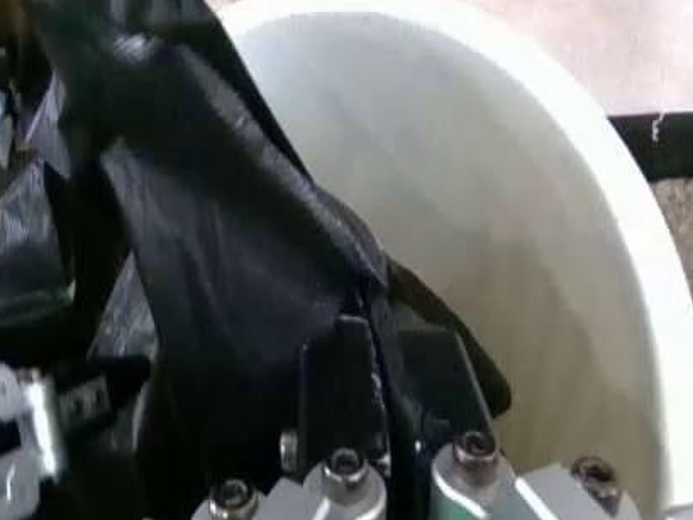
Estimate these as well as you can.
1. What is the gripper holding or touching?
Thin black sheet-like material
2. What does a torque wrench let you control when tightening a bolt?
How much torque is applied
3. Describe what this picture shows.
A close-up from a gripper's camera shows its jaws at some crumpled black material, with a large pale rounded container beside it.
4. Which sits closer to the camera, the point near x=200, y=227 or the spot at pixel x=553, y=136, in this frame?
Of the point near x=200, y=227 and the spot at pixel x=553, y=136, the shallower in depth is the point near x=200, y=227.
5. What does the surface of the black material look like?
It is creased and slightly shiny.
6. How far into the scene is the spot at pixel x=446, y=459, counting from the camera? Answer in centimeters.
In this image, the depth of the spot at pixel x=446, y=459 is roughly 9.2 centimetres.
